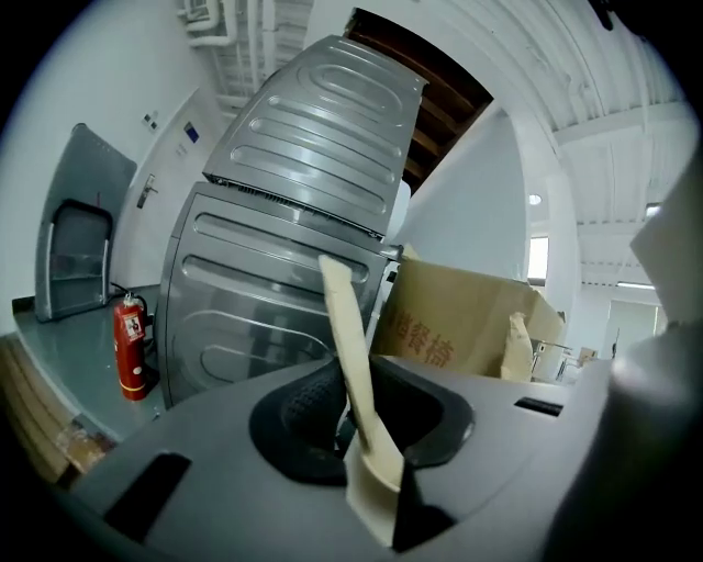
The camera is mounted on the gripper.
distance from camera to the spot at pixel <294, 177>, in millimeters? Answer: 321
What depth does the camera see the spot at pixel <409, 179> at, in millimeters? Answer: 1522
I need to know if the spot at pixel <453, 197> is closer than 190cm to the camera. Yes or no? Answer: yes
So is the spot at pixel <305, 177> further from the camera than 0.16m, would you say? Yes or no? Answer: yes
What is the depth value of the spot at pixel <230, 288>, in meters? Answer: 0.298
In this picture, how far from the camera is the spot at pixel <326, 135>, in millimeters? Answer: 332
